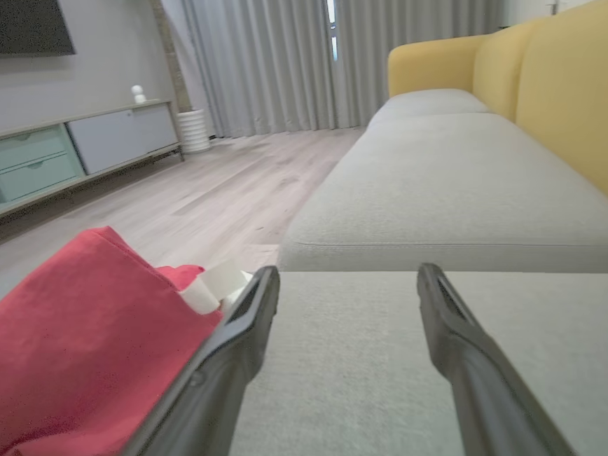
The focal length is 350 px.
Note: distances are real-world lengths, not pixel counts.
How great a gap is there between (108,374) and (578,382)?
0.294 m

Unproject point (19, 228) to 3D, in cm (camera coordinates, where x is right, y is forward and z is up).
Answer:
(-156.0, 204.2, -0.3)

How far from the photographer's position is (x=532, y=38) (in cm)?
113.5

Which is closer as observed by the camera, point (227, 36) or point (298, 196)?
point (298, 196)

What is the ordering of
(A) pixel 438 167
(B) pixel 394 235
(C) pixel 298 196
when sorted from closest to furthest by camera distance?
(B) pixel 394 235, (A) pixel 438 167, (C) pixel 298 196

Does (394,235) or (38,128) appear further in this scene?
(38,128)

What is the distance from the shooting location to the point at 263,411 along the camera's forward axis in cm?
22.4

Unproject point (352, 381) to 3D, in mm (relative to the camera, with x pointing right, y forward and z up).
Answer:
(34, 234, -108)

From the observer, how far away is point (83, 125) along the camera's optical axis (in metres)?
2.180

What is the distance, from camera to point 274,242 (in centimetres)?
133.8

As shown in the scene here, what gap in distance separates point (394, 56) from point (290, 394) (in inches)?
105.90

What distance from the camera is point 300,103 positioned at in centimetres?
357.3

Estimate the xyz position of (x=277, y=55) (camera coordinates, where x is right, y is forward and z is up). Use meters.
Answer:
(-0.250, 3.464, 1.658)

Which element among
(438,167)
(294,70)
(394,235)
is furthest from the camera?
(294,70)

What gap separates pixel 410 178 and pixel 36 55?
256.1 centimetres

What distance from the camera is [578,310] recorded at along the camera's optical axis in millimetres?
259

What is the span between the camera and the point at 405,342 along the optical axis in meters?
0.259

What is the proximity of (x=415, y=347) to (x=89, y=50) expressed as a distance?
3149mm

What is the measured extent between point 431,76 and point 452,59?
16.2 cm

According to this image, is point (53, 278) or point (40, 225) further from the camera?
point (40, 225)

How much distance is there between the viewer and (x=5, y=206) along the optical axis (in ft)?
5.941

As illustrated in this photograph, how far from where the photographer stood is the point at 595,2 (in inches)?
29.88

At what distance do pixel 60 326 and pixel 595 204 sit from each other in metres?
0.653
